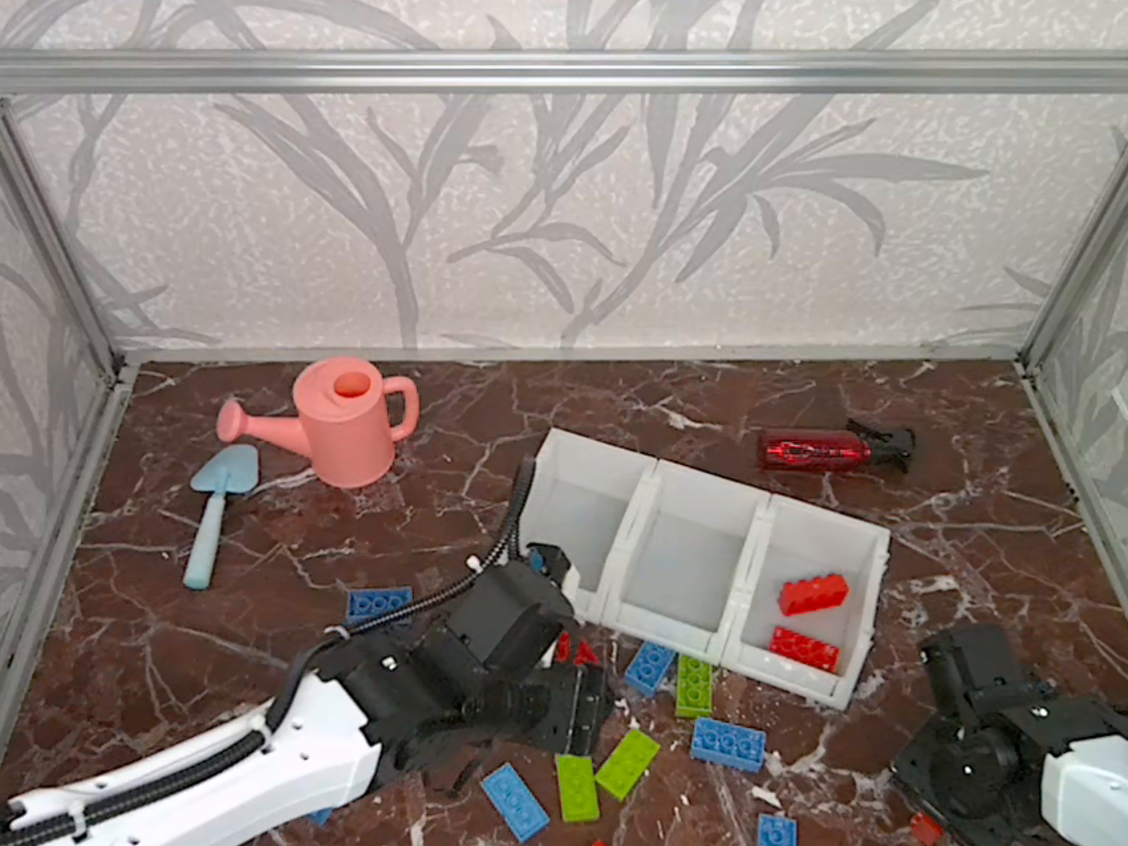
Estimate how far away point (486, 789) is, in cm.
87.6
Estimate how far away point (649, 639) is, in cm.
94.7
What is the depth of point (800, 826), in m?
0.846
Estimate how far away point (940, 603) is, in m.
1.013
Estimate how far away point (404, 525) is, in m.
1.076
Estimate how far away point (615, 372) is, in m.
1.221
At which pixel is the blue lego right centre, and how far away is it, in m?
(714, 741), 0.897 m
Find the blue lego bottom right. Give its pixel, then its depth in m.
(778, 836), 0.840 m
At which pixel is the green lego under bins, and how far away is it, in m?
(693, 676), 0.935 m
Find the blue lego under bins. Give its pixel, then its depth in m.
(652, 666), 0.946 m
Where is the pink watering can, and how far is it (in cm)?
(351, 420), 102.6 cm
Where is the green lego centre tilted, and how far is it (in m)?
(625, 764), 0.893 m
